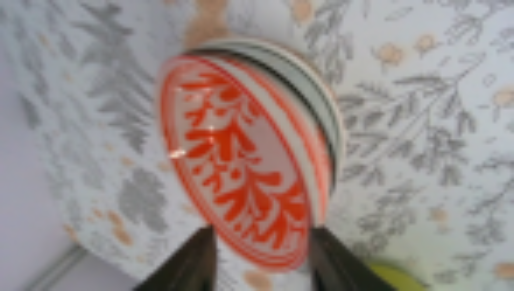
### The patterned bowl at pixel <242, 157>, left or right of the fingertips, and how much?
I'd say 1.4 centimeters to the left.

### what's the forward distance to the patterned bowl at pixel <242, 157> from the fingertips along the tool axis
Around 8.8 centimeters to go.

